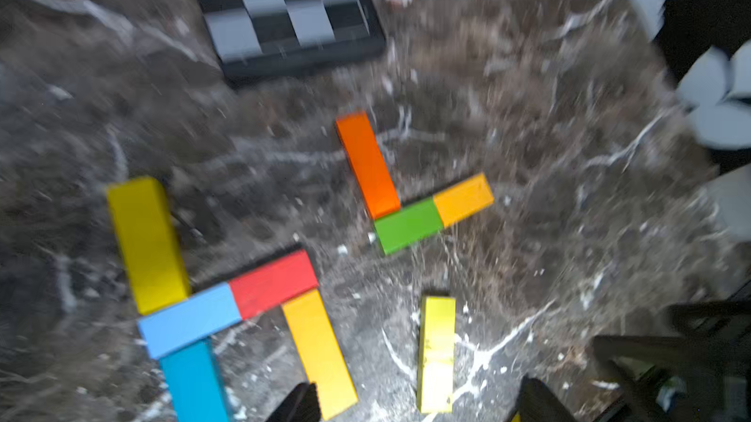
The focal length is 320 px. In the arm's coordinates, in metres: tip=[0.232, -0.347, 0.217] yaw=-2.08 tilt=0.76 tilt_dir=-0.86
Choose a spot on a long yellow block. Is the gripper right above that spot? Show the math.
Long yellow block: at (147, 247)
Spot straight below the gripper: (346, 330)
Offset right in the image ≈ -0.147 m
Offset up in the image ≈ 0.060 m
Image right, in the arm's axes = (cos(yaw), sin(yaw)) = (cos(-2.08), sin(-2.08)) = (-0.487, -0.873)
Image up, in the arm's axes = (-sin(yaw), cos(yaw)) = (0.873, -0.487)
Move = offset right × image right + offset up × image up = -0.147 × (-0.487, -0.873) + 0.060 × (0.873, -0.487) = (0.124, 0.099) m
Goal = tip + move = (0.232, -0.347) + (0.124, 0.099) = (0.356, -0.248) m
Length of the move = √(0.124² + 0.099²) = 0.159 m
Lined up (within 0.02 m)? 0.159 ≥ 0.02, so no
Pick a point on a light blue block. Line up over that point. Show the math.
Light blue block: at (189, 318)
Spot straight below the gripper: (346, 330)
Offset right in the image ≈ -0.115 m
Offset up in the image ≈ 0.013 m
Image right, in the arm's axes = (cos(yaw), sin(yaw)) = (cos(-2.08), sin(-2.08)) = (-0.487, -0.873)
Image up, in the arm's axes = (-sin(yaw), cos(yaw)) = (0.873, -0.487)
Move = offset right × image right + offset up × image up = -0.115 × (-0.487, -0.873) + 0.013 × (0.873, -0.487) = (0.067, 0.094) m
Goal = tip + move = (0.232, -0.347) + (0.067, 0.094) = (0.299, -0.253) m
Length of the move = √(0.067² + 0.094²) = 0.115 m
Already lined up (within 0.02 m)? 0.115 ≥ 0.02, so no
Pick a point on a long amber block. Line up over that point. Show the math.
Long amber block: at (319, 352)
Spot straight below the gripper: (346, 330)
Offset right in the image ≈ -0.022 m
Offset up in the image ≈ -0.014 m
Image right, in the arm's axes = (cos(yaw), sin(yaw)) = (cos(-2.08), sin(-2.08)) = (-0.487, -0.873)
Image up, in the arm's axes = (-sin(yaw), cos(yaw)) = (0.873, -0.487)
Move = offset right × image right + offset up × image up = -0.022 × (-0.487, -0.873) + (-0.014) × (0.873, -0.487) = (-0.002, 0.026) m
Goal = tip + move = (0.232, -0.347) + (-0.002, 0.026) = (0.230, -0.321) m
Length of the move = √((-0.002)² + 0.026²) = 0.026 m
Already lined up (within 0.02 m)? 0.026 ≥ 0.02, so no
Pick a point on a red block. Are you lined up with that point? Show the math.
Red block: at (272, 284)
Spot straight below the gripper: (346, 330)
Offset right in the image ≈ -0.060 m
Offset up in the image ≈ 0.036 m
Image right, in the arm's axes = (cos(yaw), sin(yaw)) = (cos(-2.08), sin(-2.08)) = (-0.487, -0.873)
Image up, in the arm's axes = (-sin(yaw), cos(yaw)) = (0.873, -0.487)
Move = offset right × image right + offset up × image up = -0.060 × (-0.487, -0.873) + 0.036 × (0.873, -0.487) = (0.061, 0.035) m
Goal = tip + move = (0.232, -0.347) + (0.061, 0.035) = (0.293, -0.312) m
Length of the move = √(0.061² + 0.035²) = 0.070 m
Lined up (within 0.02 m)? 0.070 ≥ 0.02, so no
